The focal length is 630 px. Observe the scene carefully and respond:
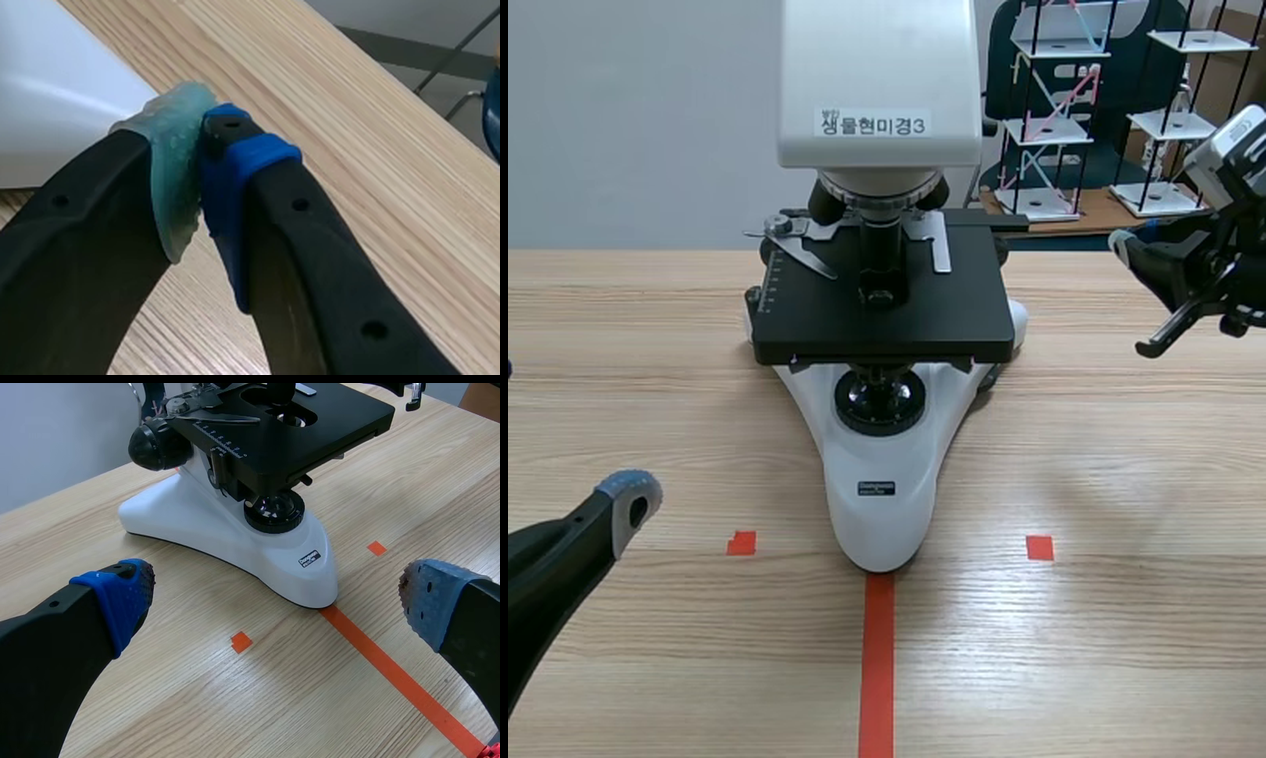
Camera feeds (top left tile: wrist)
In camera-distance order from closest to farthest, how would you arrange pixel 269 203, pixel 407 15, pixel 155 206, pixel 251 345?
pixel 269 203
pixel 155 206
pixel 251 345
pixel 407 15

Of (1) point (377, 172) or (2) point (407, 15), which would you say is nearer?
(1) point (377, 172)

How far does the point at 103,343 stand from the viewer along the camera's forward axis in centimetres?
10.3

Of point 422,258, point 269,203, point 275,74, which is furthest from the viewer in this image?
point 275,74

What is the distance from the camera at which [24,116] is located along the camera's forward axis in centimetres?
22.9

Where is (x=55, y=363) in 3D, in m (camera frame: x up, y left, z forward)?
(-0.023, 0.026, 0.086)

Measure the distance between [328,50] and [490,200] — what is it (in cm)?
12.6

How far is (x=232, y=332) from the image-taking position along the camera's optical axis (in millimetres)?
265

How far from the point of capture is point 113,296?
103 mm

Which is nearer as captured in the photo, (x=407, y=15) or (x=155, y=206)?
(x=155, y=206)

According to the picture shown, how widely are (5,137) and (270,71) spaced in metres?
0.163

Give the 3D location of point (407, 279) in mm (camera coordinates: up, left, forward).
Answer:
(-43, -75, 306)

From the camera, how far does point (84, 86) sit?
9.51 inches

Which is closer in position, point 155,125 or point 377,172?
point 155,125

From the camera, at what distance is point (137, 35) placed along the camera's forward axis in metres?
0.330

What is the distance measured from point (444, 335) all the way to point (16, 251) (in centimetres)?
25.6

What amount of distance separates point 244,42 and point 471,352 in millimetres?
198

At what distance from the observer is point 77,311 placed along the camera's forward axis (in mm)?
91

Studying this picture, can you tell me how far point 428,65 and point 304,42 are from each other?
1172 mm

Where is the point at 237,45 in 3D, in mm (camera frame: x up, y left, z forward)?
(80, 7, 349)

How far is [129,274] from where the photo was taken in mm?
108

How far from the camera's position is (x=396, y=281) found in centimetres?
30.5
